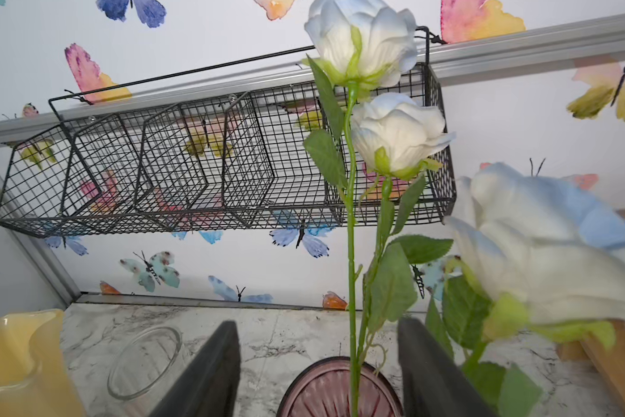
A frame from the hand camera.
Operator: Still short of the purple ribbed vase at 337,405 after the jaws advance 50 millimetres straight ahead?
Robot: yes
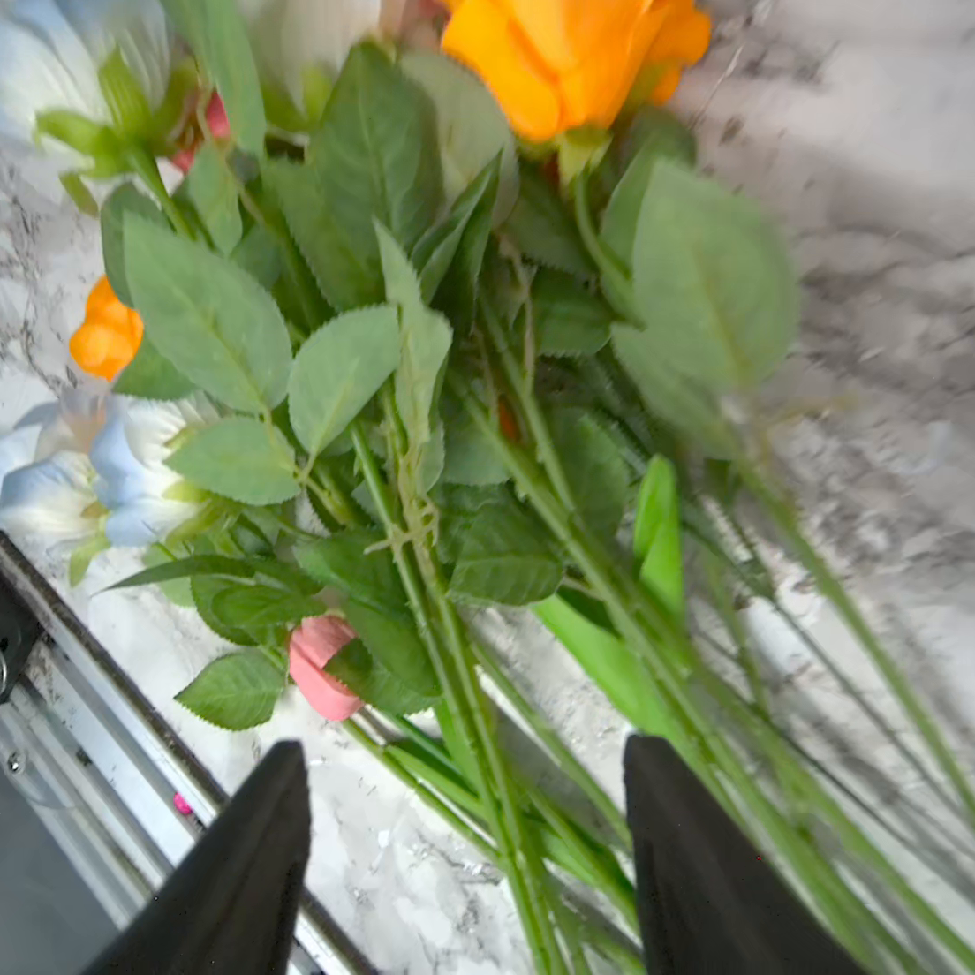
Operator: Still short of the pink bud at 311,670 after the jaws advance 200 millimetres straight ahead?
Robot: no
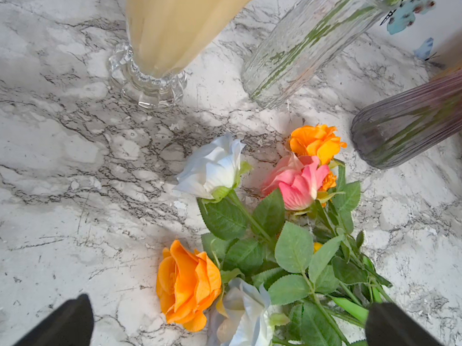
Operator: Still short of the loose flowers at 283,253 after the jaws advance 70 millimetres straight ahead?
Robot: yes
